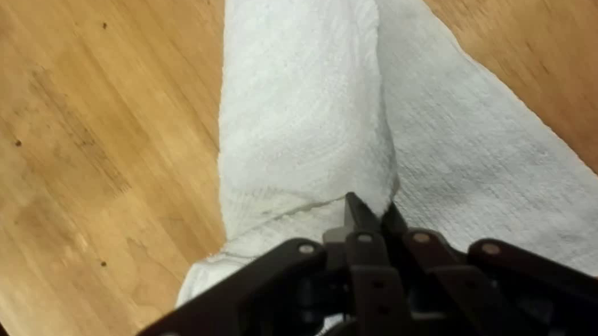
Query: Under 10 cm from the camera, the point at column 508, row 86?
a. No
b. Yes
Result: a. No
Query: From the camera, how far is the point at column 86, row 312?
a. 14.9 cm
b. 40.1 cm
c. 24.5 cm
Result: b. 40.1 cm
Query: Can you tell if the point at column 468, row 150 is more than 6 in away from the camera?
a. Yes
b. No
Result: a. Yes
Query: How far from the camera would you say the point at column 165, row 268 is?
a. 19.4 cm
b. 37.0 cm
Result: b. 37.0 cm
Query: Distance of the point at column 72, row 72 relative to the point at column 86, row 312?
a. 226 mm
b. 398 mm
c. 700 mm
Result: a. 226 mm
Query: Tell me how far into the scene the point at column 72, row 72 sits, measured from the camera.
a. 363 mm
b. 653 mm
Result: a. 363 mm
